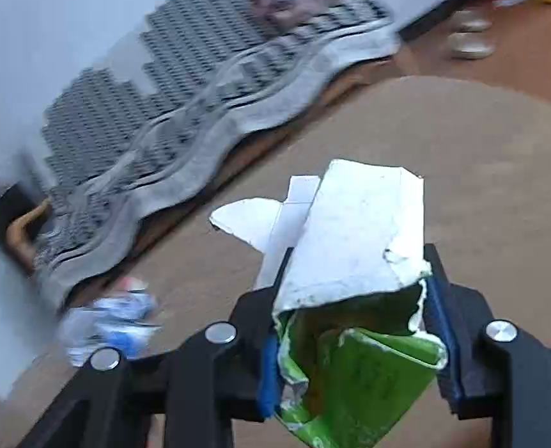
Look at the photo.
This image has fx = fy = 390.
1. What's the distance to the point at (461, 214) from the camera position?
Options: 31.8 cm | 123.7 cm | 62.8 cm
31.8 cm
2. What's the distance to the point at (495, 351) from the camera position?
Options: 6.8 cm | 3.6 cm | 23.9 cm | 12.8 cm
6.8 cm
3. What's the distance to the point at (413, 47) from the camera position?
Options: 44.7 cm | 183.5 cm | 22.1 cm | 90.6 cm
183.5 cm
4. What's the distance to the point at (499, 74) from the camera position?
Options: 76.7 cm | 118.4 cm | 281.9 cm | 182.7 cm
118.4 cm
5. What's the distance to the point at (295, 123) from the camera position?
Options: 124.8 cm | 86.5 cm | 59.9 cm
124.8 cm
6. What's the distance to the point at (149, 192) from the camera position?
Options: 25.7 cm | 56.4 cm | 123.9 cm
123.9 cm
7. From where this photo was taken, how far away is the point at (481, 125)?
Options: 37.8 cm | 130.7 cm | 70.3 cm
37.8 cm
8. Kindly provide the distance between the point at (149, 192) and the point at (413, 47).
Options: 303.0 cm | 76.7 cm | 38.6 cm | 152.4 cm
152.4 cm
